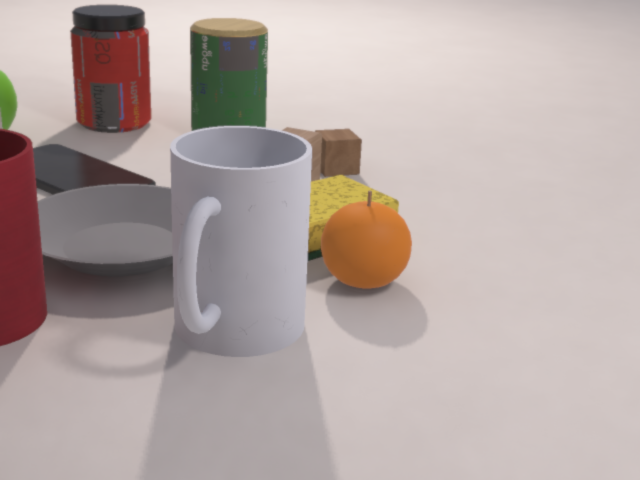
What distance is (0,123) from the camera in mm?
626

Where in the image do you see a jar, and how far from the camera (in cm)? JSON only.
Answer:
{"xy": [111, 68], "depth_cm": 85.0}

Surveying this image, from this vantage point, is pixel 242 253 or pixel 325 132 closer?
pixel 242 253

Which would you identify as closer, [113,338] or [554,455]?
[554,455]

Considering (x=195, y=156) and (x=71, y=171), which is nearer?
(x=195, y=156)

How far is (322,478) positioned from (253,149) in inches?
8.27

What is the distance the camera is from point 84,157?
2.575ft

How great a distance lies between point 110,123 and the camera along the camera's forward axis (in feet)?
2.857

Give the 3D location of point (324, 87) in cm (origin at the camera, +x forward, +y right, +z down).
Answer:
(108.6, 0.5, -18.6)

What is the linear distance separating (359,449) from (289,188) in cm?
14.2

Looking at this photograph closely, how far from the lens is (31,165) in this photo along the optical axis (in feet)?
1.629

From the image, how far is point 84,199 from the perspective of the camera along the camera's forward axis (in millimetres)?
669

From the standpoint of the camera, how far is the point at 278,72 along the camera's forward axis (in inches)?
45.16

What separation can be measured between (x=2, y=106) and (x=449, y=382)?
0.516 meters

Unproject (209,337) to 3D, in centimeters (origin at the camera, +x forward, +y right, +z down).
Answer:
(50.5, -6.3, 5.5)

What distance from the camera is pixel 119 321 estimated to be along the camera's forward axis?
53.8cm

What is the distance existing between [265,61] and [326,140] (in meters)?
0.125

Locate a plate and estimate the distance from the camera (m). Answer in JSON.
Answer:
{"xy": [109, 229], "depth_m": 0.654}

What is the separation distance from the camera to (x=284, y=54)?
124.8 cm
